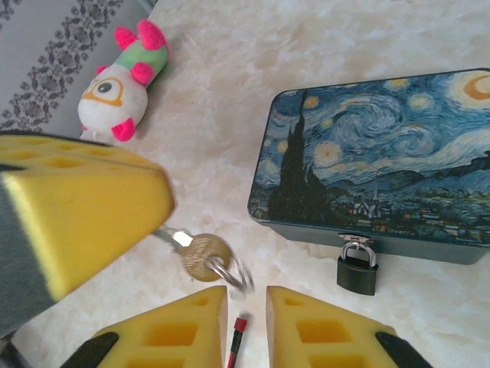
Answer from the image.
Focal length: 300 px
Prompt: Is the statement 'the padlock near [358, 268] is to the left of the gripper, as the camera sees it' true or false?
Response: false

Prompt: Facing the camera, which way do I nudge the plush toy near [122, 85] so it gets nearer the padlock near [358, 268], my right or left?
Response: left

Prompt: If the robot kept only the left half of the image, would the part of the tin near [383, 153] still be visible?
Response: no

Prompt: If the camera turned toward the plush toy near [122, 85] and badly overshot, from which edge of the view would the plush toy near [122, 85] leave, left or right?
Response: right

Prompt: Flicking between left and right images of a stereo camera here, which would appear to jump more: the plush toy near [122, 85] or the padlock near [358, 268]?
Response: the padlock

